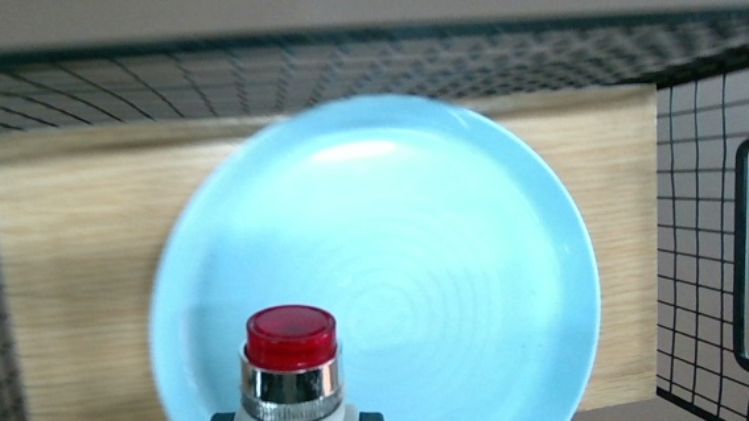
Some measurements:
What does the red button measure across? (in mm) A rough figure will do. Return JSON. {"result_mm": 22}
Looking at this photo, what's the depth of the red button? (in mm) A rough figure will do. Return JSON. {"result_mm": 126}
